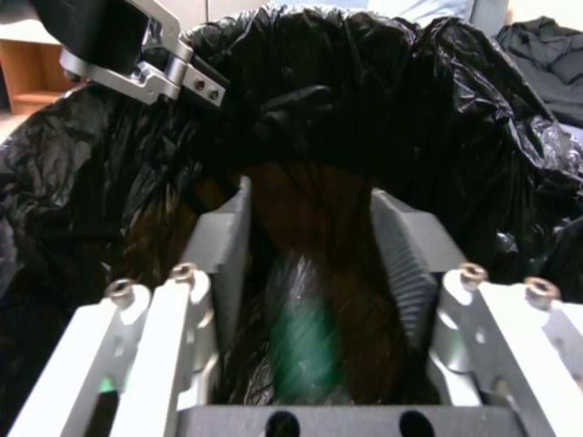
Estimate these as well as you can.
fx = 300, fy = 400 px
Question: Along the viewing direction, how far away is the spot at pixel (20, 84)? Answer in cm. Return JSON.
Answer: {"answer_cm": 116.2}

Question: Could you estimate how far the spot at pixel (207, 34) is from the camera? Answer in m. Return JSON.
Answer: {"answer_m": 0.182}

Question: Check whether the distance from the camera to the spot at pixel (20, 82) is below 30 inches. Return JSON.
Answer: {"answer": false}

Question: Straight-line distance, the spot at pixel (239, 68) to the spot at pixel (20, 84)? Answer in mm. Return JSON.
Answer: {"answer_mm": 1461}

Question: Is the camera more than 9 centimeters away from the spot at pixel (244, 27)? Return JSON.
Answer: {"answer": true}

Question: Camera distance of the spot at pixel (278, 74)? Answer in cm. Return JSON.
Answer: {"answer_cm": 19.6}

